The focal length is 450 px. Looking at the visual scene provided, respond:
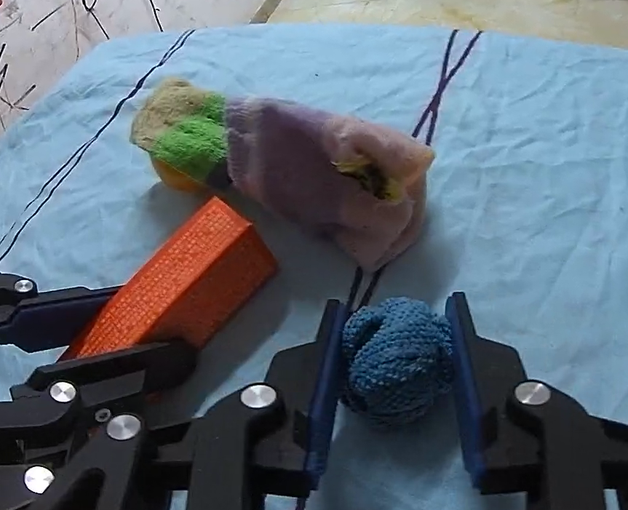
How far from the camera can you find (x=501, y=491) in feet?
0.218

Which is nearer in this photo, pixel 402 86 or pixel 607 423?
pixel 607 423

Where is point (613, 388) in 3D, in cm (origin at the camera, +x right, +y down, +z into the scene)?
(8.1, 4.0, 10.1)

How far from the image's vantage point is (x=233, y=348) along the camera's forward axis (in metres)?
0.144

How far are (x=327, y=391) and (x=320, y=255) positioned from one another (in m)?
0.071

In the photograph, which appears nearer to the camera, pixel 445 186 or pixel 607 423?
pixel 607 423

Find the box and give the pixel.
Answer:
(188, 295)

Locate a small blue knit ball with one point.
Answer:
(396, 360)

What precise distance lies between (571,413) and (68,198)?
0.809ft

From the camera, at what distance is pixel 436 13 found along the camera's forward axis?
1.609 m

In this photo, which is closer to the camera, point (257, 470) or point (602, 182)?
point (257, 470)

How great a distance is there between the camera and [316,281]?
0.150 metres

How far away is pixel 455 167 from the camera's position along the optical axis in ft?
0.525

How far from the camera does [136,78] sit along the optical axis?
0.278m

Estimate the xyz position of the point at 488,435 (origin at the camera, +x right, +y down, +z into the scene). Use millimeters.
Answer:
(30, 33, 72)

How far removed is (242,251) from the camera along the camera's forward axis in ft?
0.458

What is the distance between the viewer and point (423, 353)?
0.100 meters

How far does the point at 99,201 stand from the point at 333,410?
172 mm

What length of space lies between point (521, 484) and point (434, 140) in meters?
0.138
